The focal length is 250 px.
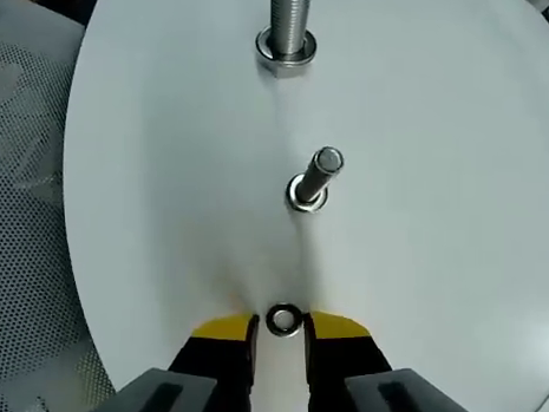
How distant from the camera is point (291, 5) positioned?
0.088 meters

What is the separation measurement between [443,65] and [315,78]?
12.2cm

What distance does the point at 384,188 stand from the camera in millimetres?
134

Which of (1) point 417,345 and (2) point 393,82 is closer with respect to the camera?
(1) point 417,345

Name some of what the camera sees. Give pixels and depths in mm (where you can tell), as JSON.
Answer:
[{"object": "smaller threaded stud", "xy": [312, 178]}, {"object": "washer", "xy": [283, 319], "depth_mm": 124}, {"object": "white table", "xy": [443, 158], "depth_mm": 138}]

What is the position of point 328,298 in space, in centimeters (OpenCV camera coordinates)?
(2.9, 5.0, 12.6)

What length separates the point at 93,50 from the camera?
0.482ft

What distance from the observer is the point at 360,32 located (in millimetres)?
150

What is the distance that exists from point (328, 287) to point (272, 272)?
3.2 cm

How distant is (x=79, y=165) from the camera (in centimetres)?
13.3

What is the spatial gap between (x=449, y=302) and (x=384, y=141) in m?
0.115

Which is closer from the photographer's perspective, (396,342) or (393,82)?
(396,342)

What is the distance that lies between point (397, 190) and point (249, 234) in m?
0.088

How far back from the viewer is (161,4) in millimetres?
154

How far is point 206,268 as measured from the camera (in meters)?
0.127

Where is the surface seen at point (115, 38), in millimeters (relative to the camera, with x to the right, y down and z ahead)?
(-139, -148, 148)

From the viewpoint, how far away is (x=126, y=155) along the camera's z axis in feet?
0.439
